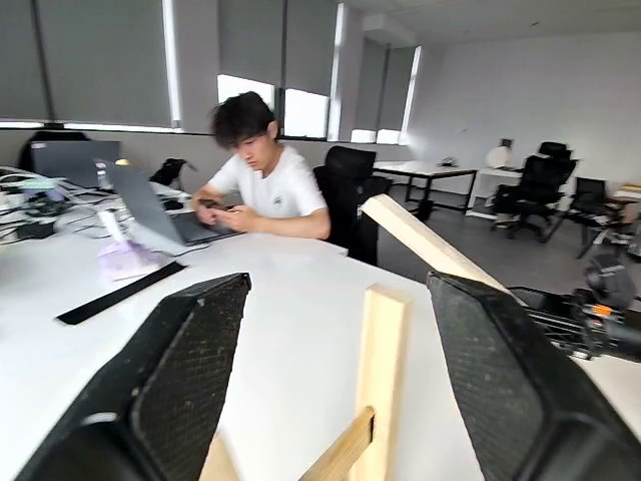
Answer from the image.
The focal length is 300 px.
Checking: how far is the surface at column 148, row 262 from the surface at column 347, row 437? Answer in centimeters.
69.8 centimeters.

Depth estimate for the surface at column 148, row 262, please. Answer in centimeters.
74.0 centimeters.

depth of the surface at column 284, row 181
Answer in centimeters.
106.8 centimeters.

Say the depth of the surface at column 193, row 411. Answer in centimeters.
6.4 centimeters.

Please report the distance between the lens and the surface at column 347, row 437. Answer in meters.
0.225 meters.

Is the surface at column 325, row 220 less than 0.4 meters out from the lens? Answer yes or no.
No.

